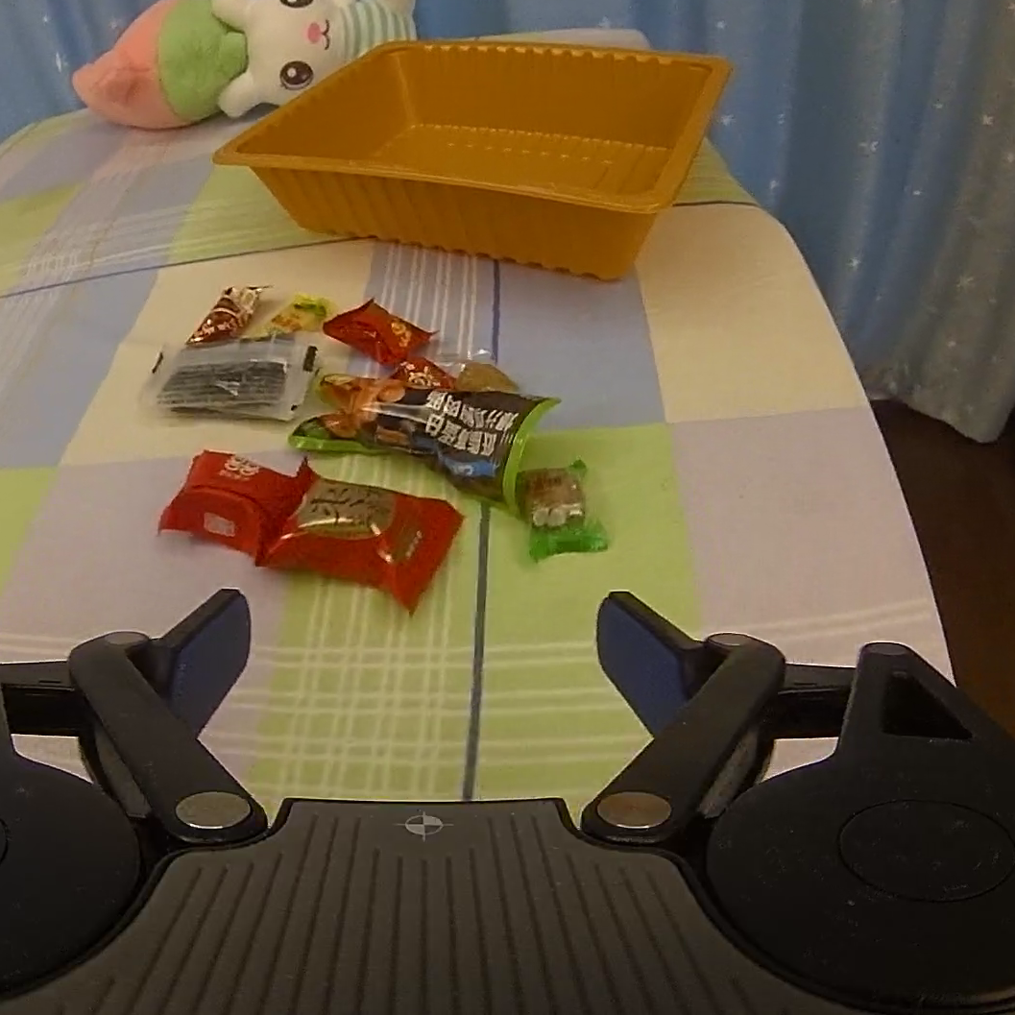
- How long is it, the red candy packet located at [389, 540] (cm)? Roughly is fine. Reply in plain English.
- Maybe 6 cm.
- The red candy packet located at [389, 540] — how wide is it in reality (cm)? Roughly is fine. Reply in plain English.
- About 4 cm, judging by the image.
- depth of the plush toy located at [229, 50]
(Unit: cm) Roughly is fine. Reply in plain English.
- Close to 57 cm.
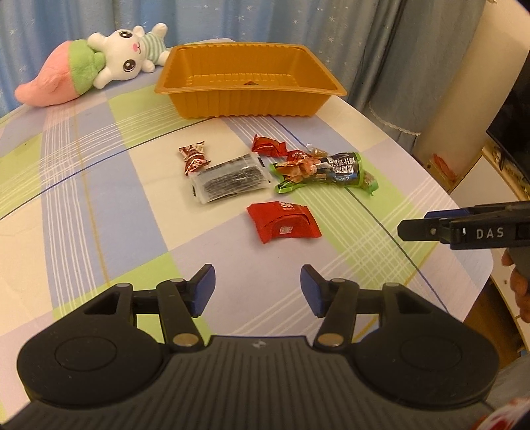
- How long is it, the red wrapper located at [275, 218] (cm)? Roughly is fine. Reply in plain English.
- Maybe 6 cm.
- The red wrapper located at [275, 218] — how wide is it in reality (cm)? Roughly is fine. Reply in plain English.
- About 4 cm, judging by the image.
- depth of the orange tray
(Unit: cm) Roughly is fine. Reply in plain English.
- Close to 43 cm.
